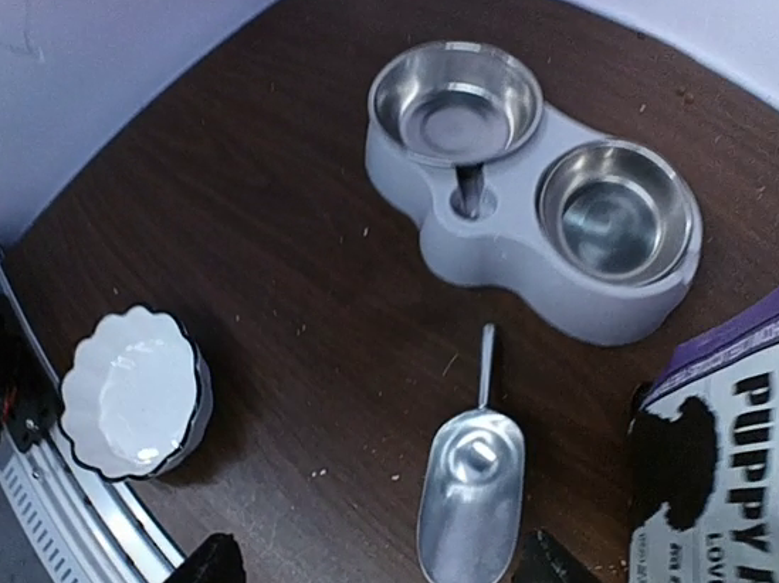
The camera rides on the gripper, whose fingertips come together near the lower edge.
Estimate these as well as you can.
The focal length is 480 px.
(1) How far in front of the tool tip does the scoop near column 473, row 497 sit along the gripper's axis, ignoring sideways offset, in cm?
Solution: About 13.1 centimetres
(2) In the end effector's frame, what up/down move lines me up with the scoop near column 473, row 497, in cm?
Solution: Down 12.1 centimetres
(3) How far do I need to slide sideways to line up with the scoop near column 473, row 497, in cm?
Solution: Right 5.8 centimetres
